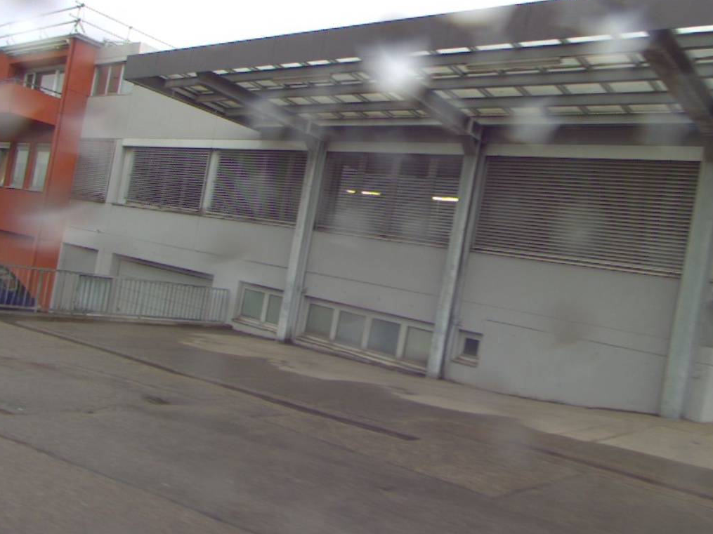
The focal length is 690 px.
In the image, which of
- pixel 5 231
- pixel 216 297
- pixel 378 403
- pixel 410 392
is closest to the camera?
pixel 378 403

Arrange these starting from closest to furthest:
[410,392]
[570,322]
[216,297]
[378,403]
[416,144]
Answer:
[378,403] → [410,392] → [570,322] → [416,144] → [216,297]

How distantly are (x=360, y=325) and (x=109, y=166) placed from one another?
1245 centimetres

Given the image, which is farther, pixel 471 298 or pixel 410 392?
pixel 471 298

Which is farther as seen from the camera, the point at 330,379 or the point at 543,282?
the point at 543,282

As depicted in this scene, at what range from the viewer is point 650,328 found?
11311 millimetres

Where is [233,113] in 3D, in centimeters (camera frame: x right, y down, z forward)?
(-305, -368, 1758)

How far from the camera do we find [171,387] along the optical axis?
8328 mm

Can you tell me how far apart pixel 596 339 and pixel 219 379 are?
642 cm

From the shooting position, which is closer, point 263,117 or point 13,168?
point 263,117

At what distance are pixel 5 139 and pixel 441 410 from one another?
24714 millimetres

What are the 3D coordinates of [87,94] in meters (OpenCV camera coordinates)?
(-9.57, -5.90, 25.38)

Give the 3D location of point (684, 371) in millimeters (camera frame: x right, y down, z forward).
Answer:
(5117, 1567, 10546)

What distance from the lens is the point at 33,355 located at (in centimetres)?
991

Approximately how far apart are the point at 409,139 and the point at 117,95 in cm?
1330

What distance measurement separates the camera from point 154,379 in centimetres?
887

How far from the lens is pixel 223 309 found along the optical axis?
1876 centimetres

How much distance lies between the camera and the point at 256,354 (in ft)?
46.6

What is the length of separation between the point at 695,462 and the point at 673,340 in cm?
352

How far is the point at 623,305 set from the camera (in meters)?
11.6

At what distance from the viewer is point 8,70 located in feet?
94.1

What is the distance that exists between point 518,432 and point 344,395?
8.52 ft

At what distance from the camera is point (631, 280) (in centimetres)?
1162
